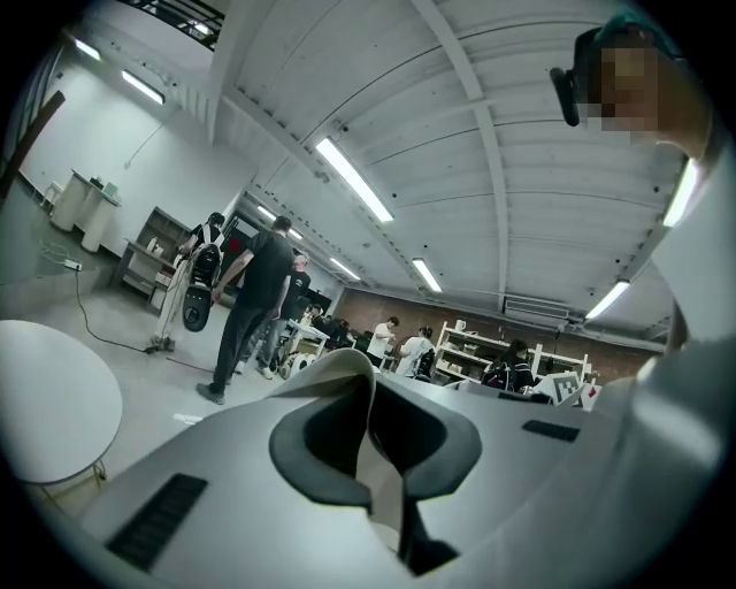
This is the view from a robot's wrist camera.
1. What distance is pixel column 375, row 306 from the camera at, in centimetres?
542.3 centimetres.
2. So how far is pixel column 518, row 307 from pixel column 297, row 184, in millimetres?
4877 millimetres.
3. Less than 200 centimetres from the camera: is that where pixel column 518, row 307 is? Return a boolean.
False
